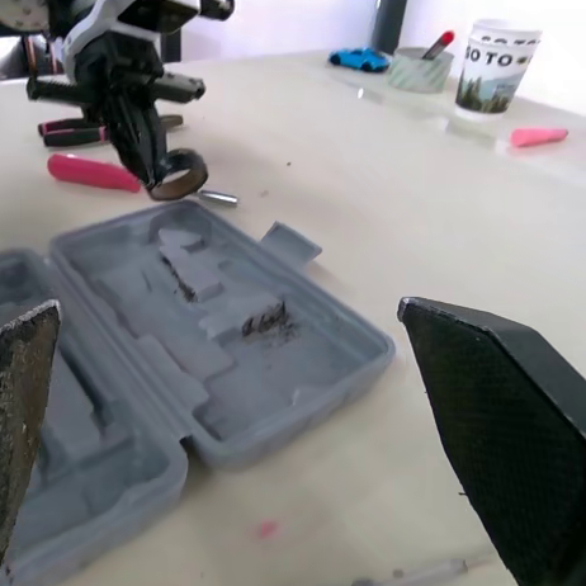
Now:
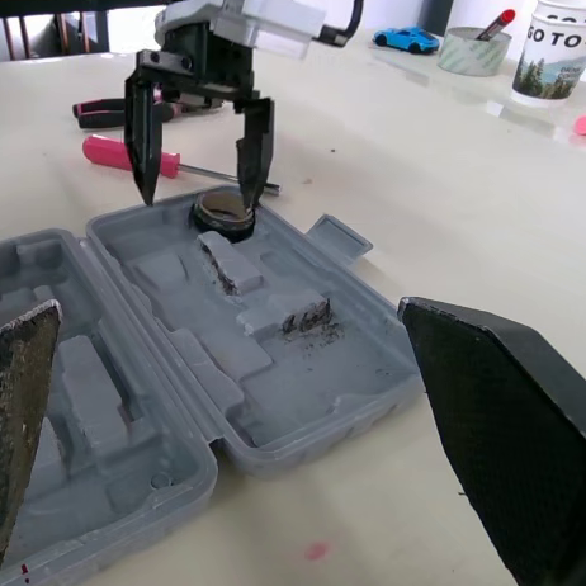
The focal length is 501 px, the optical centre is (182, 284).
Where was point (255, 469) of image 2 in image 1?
[222, 462]
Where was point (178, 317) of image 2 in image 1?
[142, 326]
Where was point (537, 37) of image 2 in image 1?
[474, 56]
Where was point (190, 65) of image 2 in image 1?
moved
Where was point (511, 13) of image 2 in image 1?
[451, 34]
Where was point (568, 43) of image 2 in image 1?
[502, 62]
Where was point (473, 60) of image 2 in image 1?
[420, 78]
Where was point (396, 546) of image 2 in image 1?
[353, 526]
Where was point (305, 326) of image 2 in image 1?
[263, 328]
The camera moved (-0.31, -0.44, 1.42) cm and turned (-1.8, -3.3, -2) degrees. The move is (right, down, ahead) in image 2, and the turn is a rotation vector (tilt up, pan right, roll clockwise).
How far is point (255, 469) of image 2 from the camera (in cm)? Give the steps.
In image 1: (222, 462)
Lens distortion: small
With the camera's turn undone = (222, 462) rotated by (1.8, 3.3, 2) degrees = (245, 447)
Parallax in y = 447 - 469 = -22 px
Pixels from centre = 447 - 284 = 163 px
Depth = (focal length * move down - pixels from centre * move ahead) / parallax = (501 * (-0.44) - 163 * 1.42) / (-22) = (-220.44 - 231.46) / (-22) = -451.9 / (-22) = 20.5 cm
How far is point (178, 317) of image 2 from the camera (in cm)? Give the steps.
In image 1: (142, 326)
Lens distortion: small
With the camera's turn undone = (142, 326) rotated by (1.8, 3.3, 2) degrees = (170, 309)
Parallax in x = 170 - 178 = -8 px, too small to triangulate
Estimated depth ~ 27.9 cm
